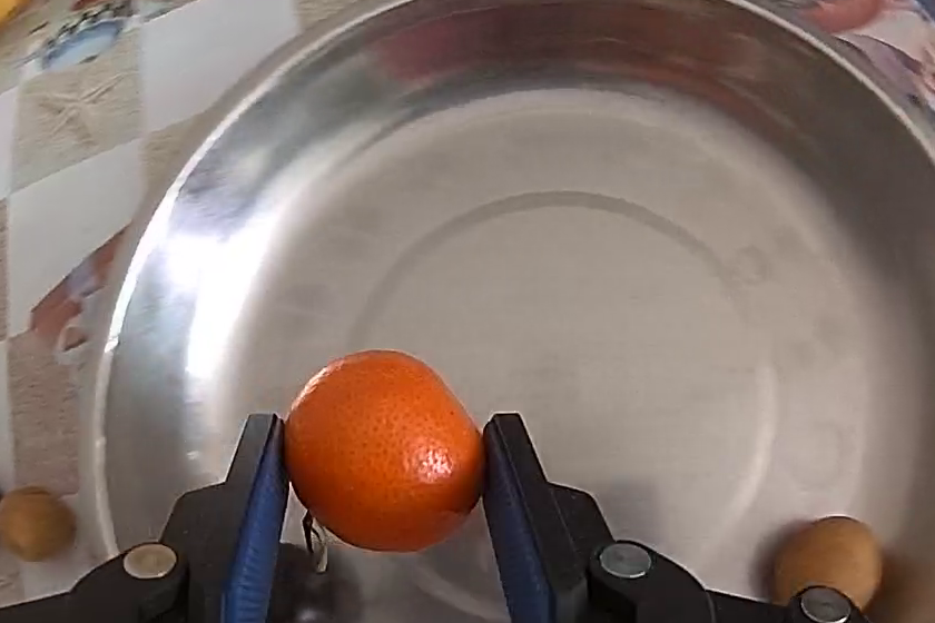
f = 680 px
Which of the small brown fruit seen at <31, 521> or the tangerine seen at <383, 450> would a right-to-left scan of the image pass over first? Answer in JSON. Answer: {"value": "the tangerine"}
Would a depth camera at this viewpoint give the tangerine seen at <383, 450> a greater depth reading than the small brown fruit seen at <31, 521>? Answer in JSON. Answer: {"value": "no"}
If this picture were rotated 180 degrees, would the small brown fruit seen at <31, 521> end up to the right or left of the tangerine seen at <383, 450>? Answer in JSON. Answer: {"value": "right"}
If the lens is focused on the tangerine seen at <383, 450>, should I tell the photographer to turn the focus nearer or farther to sharpen the small brown fruit seen at <31, 521>? Answer in JSON. Answer: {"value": "farther"}
